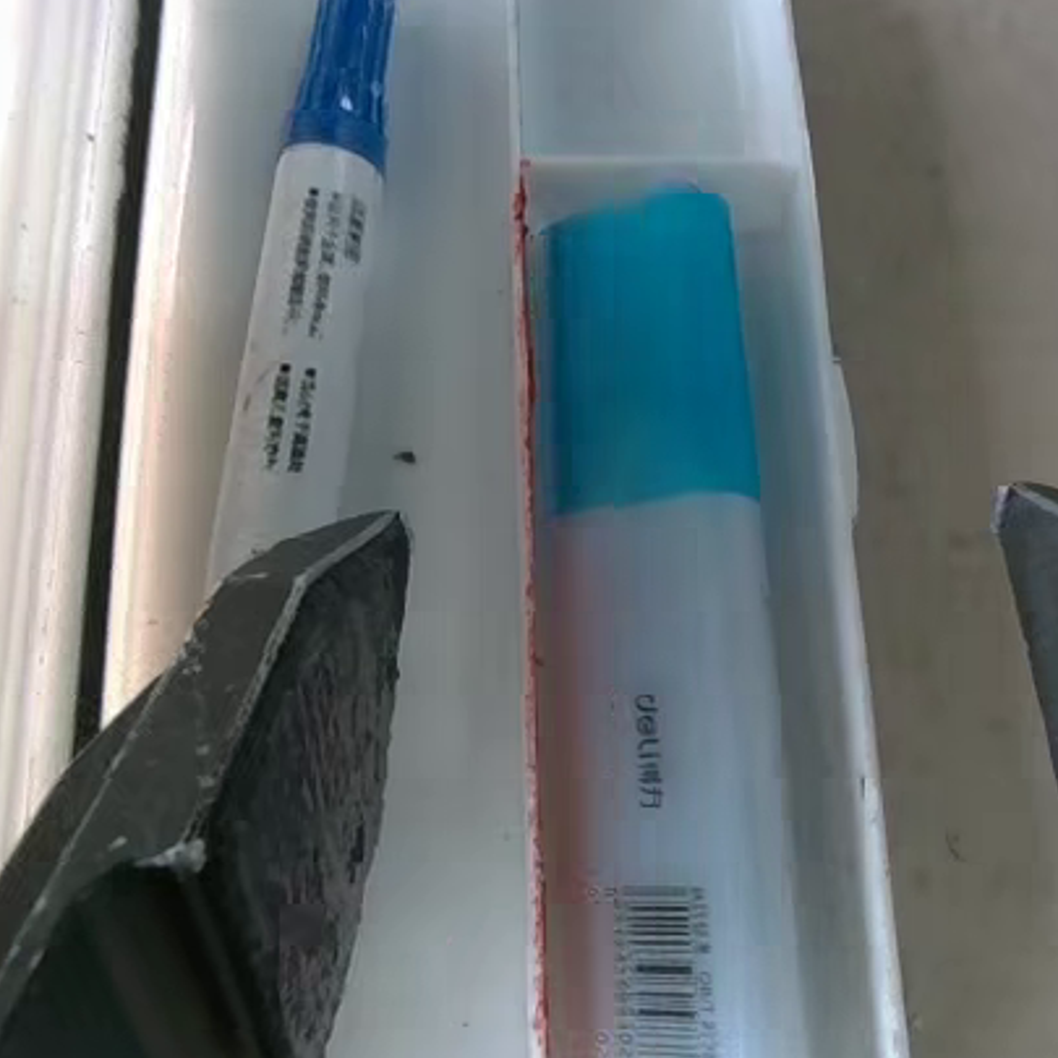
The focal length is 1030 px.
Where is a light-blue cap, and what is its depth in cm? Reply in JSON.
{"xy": [646, 361], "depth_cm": 11.6}
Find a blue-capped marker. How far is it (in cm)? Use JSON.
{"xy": [291, 419], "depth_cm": 11.9}
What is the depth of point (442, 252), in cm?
13.9
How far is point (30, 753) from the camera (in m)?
0.107
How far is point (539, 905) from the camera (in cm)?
10.5
